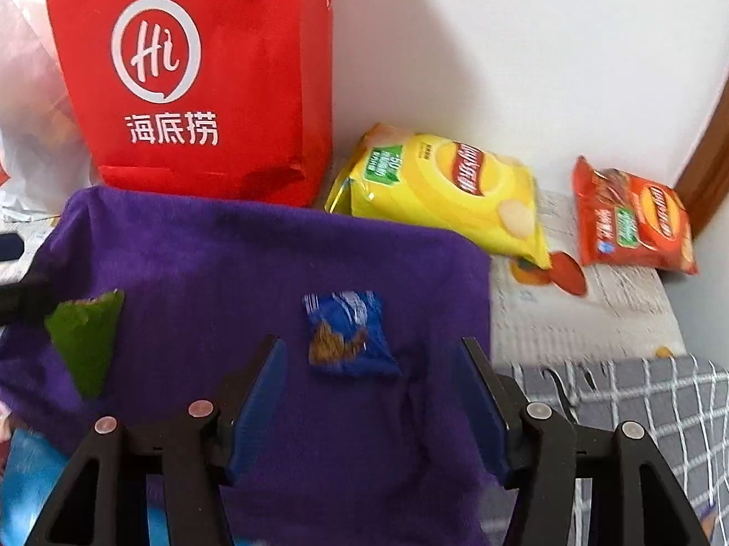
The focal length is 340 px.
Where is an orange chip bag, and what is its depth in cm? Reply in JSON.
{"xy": [632, 221], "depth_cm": 27.2}
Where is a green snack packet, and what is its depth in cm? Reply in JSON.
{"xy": [82, 328], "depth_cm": 14.7}
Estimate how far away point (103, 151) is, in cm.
23.4
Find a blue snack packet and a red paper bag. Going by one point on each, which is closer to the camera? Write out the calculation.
Blue snack packet: at (349, 345), depth ≈ 19.6 cm
Red paper bag: at (192, 16), depth ≈ 15.0 cm
Depths: 15.0 < 19.6
Closer to the camera: red paper bag
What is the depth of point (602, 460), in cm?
5.3
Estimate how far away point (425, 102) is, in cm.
30.4
